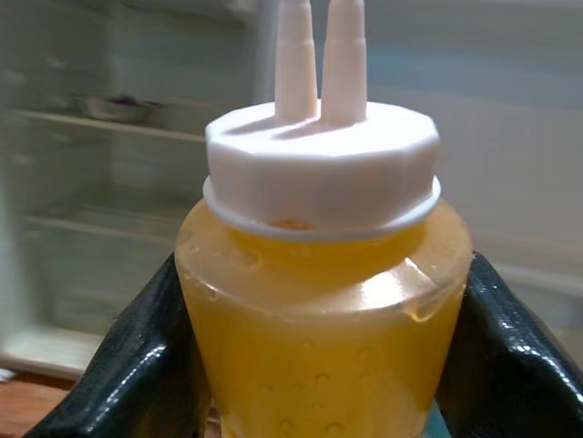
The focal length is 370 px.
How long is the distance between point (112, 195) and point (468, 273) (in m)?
0.859

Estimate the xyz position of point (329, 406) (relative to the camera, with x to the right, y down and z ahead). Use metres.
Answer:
(0.006, 0.032, 0.061)

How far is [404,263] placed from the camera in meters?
0.060

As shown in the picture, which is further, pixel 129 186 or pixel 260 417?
pixel 129 186

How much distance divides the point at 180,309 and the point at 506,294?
0.183 feet

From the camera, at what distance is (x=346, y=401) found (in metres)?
0.061

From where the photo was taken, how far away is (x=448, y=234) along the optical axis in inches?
2.68

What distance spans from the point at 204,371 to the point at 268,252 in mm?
27

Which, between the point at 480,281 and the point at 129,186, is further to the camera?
the point at 129,186

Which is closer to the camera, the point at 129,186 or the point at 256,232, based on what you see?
the point at 256,232

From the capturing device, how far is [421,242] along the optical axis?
6.4cm

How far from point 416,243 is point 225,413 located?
0.046 metres

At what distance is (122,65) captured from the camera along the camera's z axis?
0.800m

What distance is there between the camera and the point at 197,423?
6.7cm

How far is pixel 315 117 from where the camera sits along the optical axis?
2.57 inches

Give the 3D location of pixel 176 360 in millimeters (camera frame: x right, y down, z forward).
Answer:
(-18, 23, 59)

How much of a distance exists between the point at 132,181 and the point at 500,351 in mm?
897

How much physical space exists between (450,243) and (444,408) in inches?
1.27

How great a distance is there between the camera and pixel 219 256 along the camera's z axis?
61mm

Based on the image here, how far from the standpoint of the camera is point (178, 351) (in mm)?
59

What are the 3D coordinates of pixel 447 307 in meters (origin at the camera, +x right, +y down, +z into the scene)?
(0.025, 0.015, 0.059)
